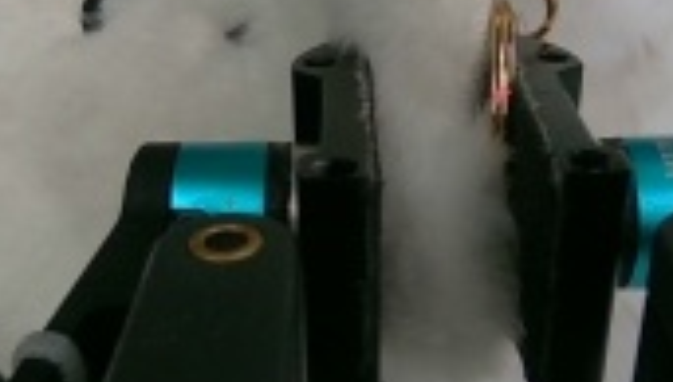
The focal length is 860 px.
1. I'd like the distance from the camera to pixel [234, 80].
approx. 154 mm
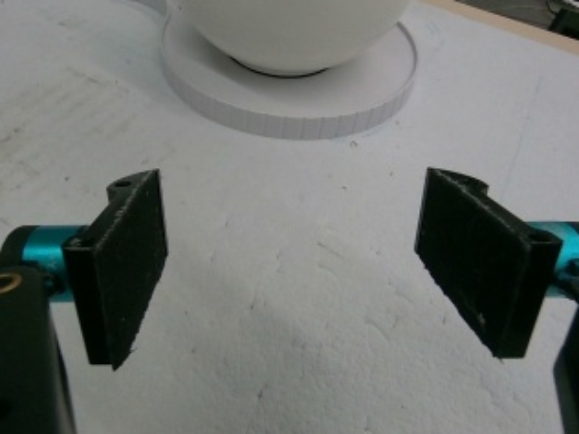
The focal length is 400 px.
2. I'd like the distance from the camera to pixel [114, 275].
approx. 77 mm
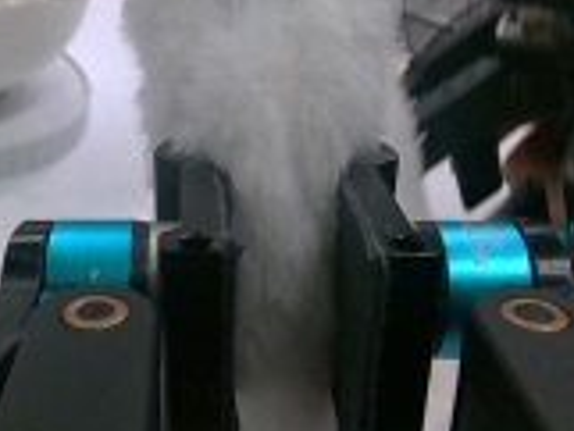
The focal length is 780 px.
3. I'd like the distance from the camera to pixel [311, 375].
approx. 105 mm
